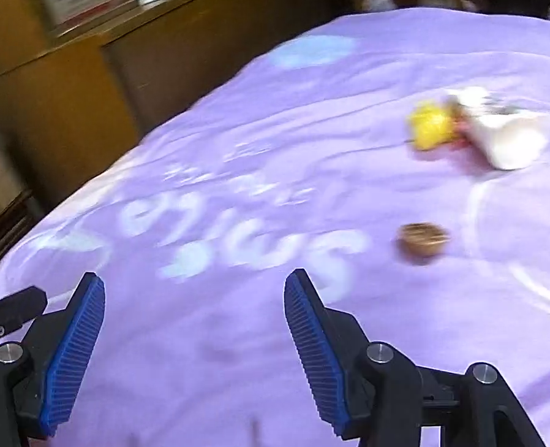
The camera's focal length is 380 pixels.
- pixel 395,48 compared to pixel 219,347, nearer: pixel 219,347
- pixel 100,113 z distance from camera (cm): 54.7
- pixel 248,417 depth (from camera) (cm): 19.8
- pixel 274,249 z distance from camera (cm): 29.3
